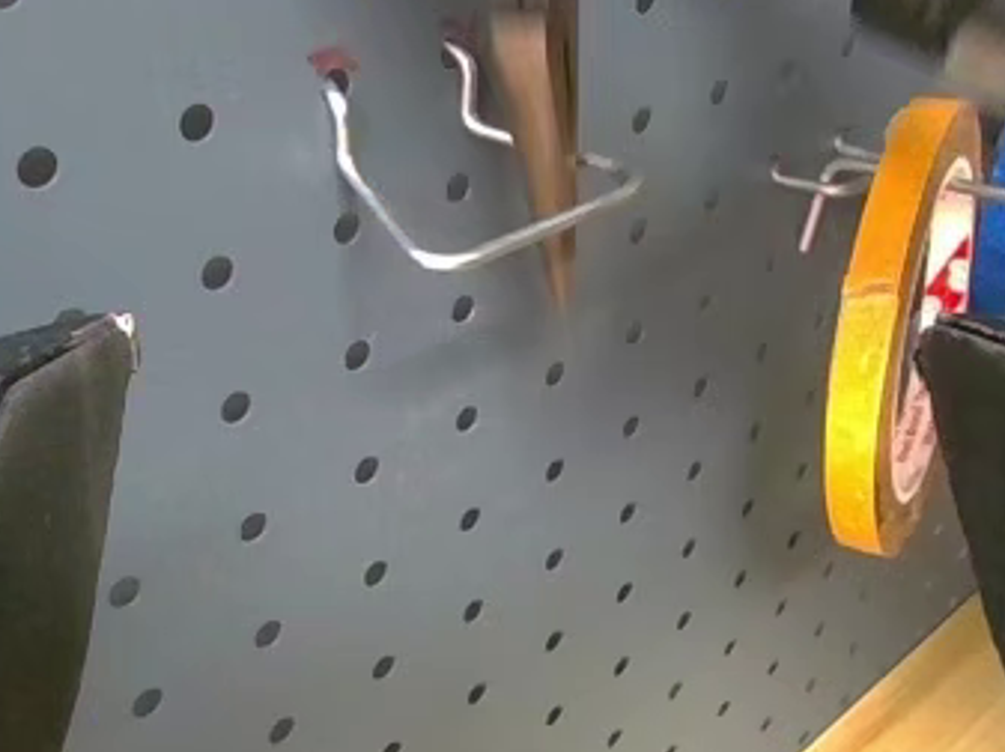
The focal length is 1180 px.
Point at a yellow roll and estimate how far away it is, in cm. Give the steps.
Location: (914, 249)
Opposite edges: (861, 551), (935, 101)
Size in pixels = √((935 − 861)² + (551 − 101)²) = 456 px
Actual size ≈ 9.7 cm
Depth = focal length × actual size / size in pixels = 1180 × 9.7 / 456 = 25.1 cm
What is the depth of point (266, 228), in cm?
18.3
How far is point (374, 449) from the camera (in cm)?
21.3
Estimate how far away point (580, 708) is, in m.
0.285
